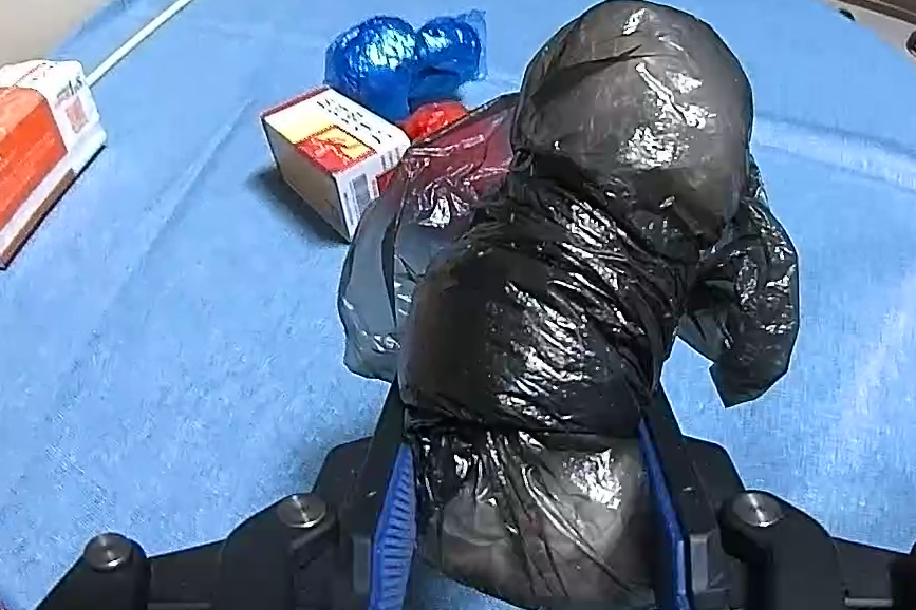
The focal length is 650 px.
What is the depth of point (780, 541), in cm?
6.8
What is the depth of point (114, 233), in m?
0.333
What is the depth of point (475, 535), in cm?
9.1
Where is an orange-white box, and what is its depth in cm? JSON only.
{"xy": [3, 159], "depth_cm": 29.5}
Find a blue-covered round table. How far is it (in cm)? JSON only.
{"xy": [119, 344], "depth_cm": 27.2}
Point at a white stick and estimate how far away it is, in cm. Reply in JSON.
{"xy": [169, 14], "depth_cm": 57.8}
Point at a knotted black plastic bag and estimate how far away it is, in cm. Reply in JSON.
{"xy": [595, 260], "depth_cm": 10.7}
